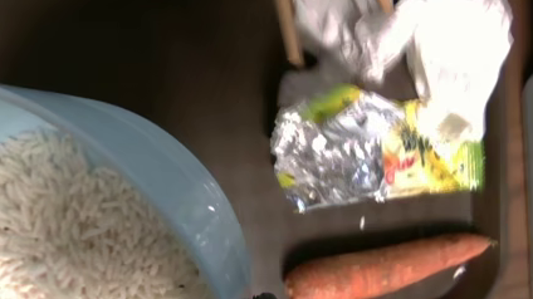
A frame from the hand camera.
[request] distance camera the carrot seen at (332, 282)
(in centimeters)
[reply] approx. 21.0 centimeters
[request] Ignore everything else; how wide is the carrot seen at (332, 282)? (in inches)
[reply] approx. 0.9 inches
